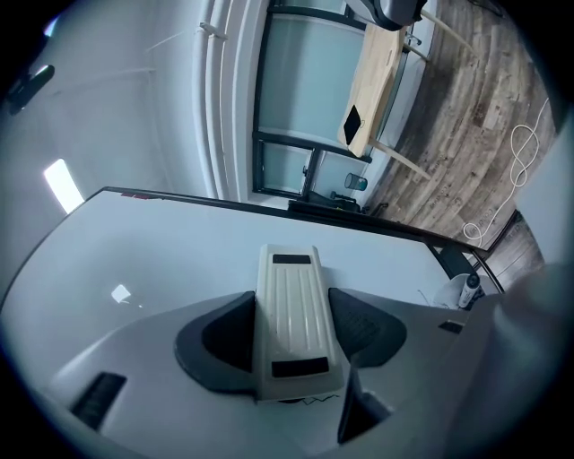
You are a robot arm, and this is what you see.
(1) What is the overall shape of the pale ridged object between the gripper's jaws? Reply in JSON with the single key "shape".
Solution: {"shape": "rectangular"}
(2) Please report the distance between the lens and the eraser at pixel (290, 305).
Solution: About 3.3 in
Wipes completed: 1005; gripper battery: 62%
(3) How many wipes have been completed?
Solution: 1005 wipes
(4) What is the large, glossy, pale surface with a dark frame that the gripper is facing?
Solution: It is a whiteboard.
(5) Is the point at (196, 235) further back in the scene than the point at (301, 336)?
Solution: Yes
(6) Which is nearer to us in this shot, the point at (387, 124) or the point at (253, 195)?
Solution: The point at (387, 124)
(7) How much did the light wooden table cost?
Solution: Can't tell from the photo.
